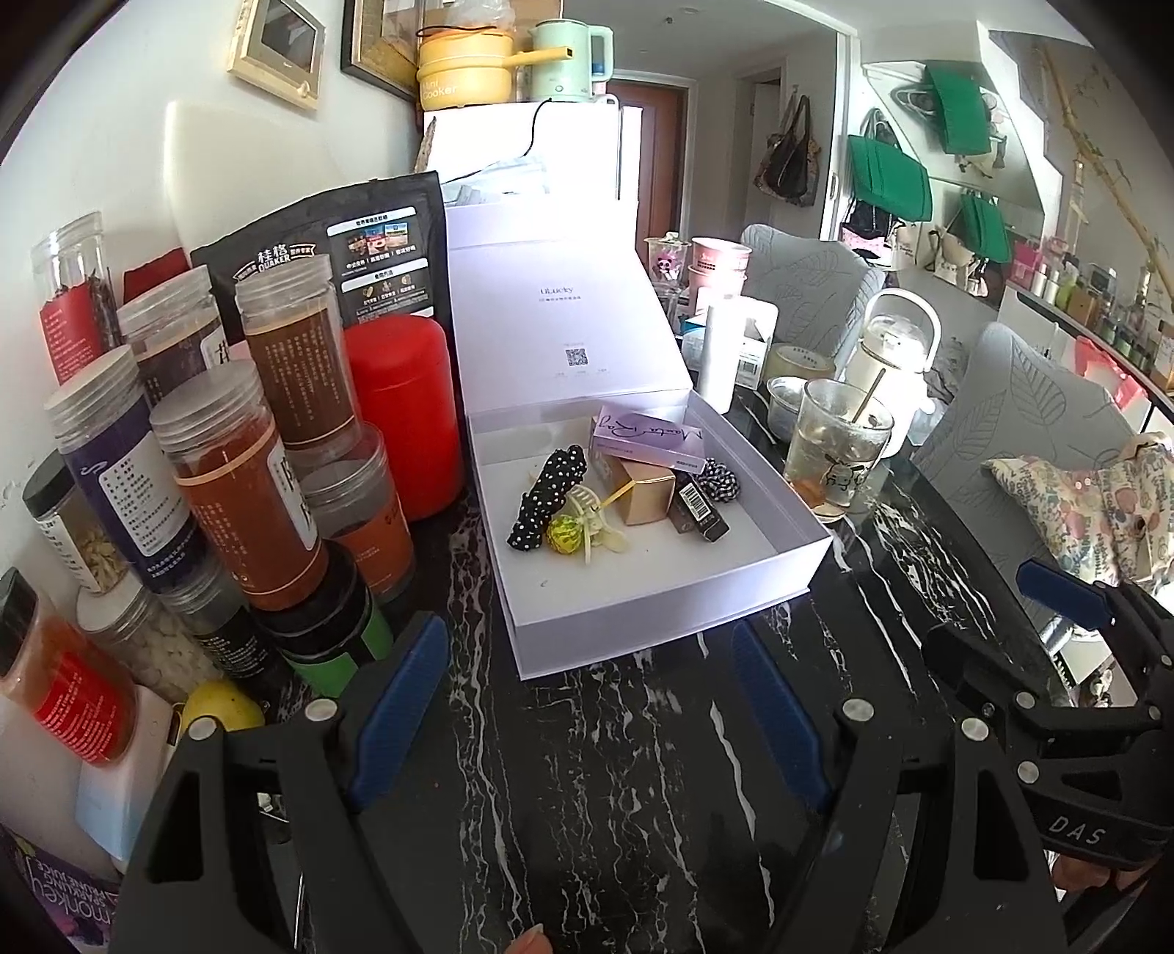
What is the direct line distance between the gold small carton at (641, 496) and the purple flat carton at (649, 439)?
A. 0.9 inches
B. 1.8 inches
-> B. 1.8 inches
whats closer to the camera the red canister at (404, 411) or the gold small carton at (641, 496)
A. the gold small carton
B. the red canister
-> B. the red canister
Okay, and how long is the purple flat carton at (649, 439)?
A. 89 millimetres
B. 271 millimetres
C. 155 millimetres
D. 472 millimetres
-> A. 89 millimetres
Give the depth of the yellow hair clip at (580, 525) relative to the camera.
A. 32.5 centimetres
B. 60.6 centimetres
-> A. 32.5 centimetres
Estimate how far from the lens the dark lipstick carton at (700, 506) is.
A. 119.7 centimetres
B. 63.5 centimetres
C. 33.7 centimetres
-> C. 33.7 centimetres
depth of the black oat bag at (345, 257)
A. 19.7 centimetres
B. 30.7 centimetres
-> B. 30.7 centimetres
